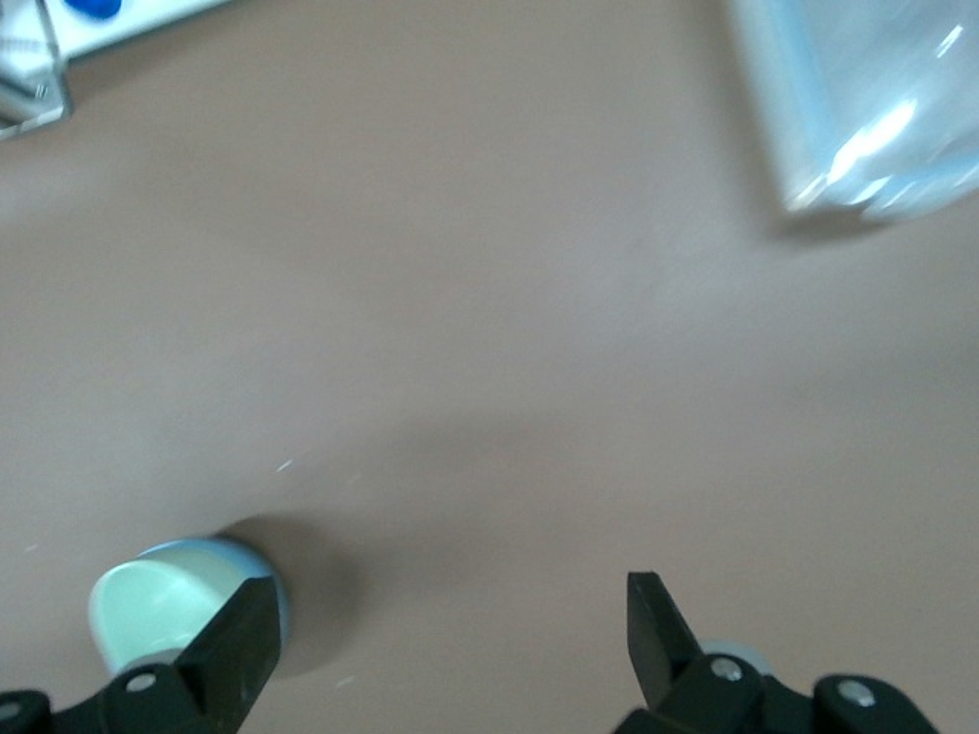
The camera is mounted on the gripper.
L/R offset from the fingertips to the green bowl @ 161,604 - left: 23.5 cm
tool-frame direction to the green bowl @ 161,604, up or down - down
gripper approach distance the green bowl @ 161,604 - 26.2 cm
